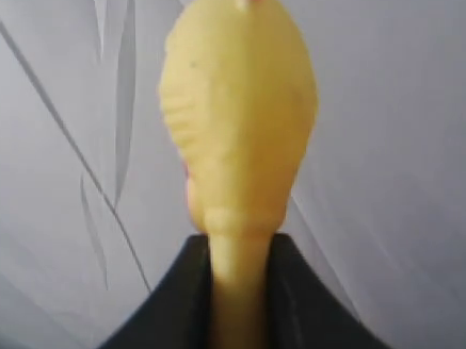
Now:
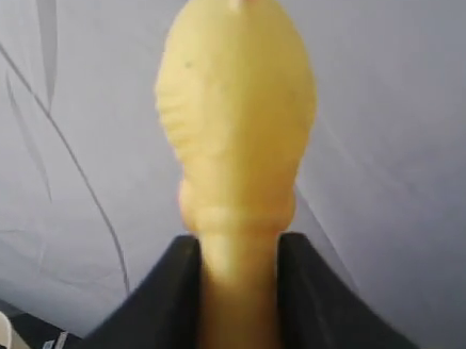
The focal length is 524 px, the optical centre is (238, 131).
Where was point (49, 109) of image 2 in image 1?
[115, 206]
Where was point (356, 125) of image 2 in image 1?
[397, 232]
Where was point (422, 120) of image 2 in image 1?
[460, 232]
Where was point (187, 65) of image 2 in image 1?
moved
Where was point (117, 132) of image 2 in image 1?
[175, 229]
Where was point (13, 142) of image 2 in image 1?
[79, 233]
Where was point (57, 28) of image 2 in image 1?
[130, 140]
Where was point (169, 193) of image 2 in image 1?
hidden
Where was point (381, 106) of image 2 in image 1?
[420, 217]
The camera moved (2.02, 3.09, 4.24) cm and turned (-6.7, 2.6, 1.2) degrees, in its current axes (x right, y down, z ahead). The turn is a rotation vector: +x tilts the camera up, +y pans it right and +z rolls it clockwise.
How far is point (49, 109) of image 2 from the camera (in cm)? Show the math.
Same point in image 1: (115, 206)
Lens distortion: small
Corrected for the turn = (115, 206) rotated by (6.7, -2.6, -1.2) degrees = (92, 148)
Shift in x = 92 − 49 = 43 px
Pixels from centre = 92 − 238 = -146 px
Depth = (focal length × move right − pixels from centre × move ahead) ÷ shift = (524 × 2.02 − (-146) × 4.24) ÷ 43 = (1058.48 − (-619.04)) ÷ 43 = 1677.52 ÷ 43 = 39.0 cm
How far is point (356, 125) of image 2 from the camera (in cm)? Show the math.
Same point in image 1: (397, 232)
Lens distortion: small
Corrected for the turn = (397, 232) rotated by (6.7, -2.6, -1.2) degrees = (371, 166)
Shift in y = 166 − 125 = 41 px
Pixels from centre = 166 − 131 = 35 px
Depth = (focal length × move down − pixels from centre × move ahead) ÷ shift = (524 × 3.09 − 35 × 4.24) ÷ 41 = (1619.16 − 148.4) ÷ 41 = 1470.76 ÷ 41 = 35.9 cm
